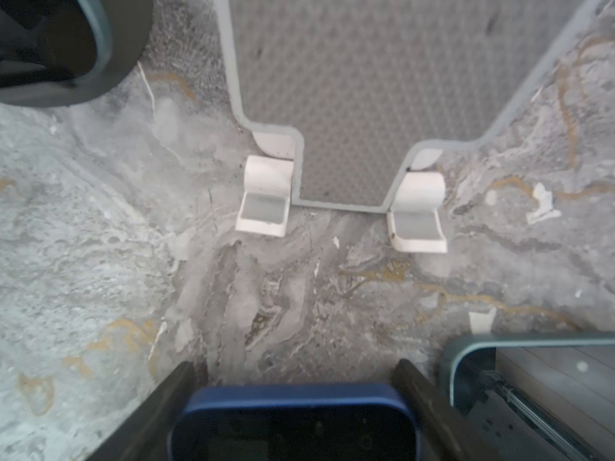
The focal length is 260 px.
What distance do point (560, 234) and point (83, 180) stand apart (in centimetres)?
17.8

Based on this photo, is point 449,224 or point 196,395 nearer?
point 196,395

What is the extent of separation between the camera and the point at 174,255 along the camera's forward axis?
0.313 ft

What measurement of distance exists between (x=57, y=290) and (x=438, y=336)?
144 mm

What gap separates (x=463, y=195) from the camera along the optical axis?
0.099 metres

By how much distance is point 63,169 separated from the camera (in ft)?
0.305

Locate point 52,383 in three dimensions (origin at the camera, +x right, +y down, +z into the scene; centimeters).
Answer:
(-9.7, 5.5, 9.5)

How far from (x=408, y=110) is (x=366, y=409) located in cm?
7.8

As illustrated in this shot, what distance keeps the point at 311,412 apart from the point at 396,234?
5.8 centimetres

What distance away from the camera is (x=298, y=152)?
0.073 meters

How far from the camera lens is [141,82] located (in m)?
0.093

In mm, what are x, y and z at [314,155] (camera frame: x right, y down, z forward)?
(2, -20, 73)

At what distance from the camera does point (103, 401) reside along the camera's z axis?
3.76 inches

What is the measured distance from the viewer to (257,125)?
6.6 cm

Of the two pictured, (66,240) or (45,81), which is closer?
(45,81)

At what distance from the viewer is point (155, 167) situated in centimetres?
9.4

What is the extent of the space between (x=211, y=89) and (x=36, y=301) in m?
0.100

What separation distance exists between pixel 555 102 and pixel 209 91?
0.127 m

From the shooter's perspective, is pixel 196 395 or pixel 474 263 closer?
pixel 196 395

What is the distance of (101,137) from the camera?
9.3cm

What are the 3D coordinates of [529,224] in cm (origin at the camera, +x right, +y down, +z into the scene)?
(8.1, -0.2, 10.1)
